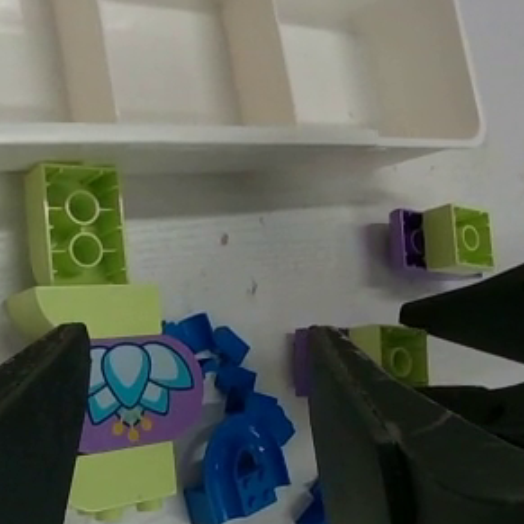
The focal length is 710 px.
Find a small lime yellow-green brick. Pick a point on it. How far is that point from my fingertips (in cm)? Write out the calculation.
Where the fingertips would meet: pixel (206, 339), depth ≈ 14.9 cm
Small lime yellow-green brick: pixel (112, 481), depth ≈ 23.9 cm
Forward = object depth - fingertip depth = 23.9 - 14.9 = 9.0 cm
Right of the fingertips ≈ -3.6 cm
Down from the fingertips ≈ 5.8 cm
Straight-line distance = √(forward² + right² + down²) = √(9.0² + (-3.6)² + 5.8²) = 11.3 cm
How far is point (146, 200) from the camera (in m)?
0.301
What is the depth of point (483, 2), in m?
0.478
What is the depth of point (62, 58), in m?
0.278
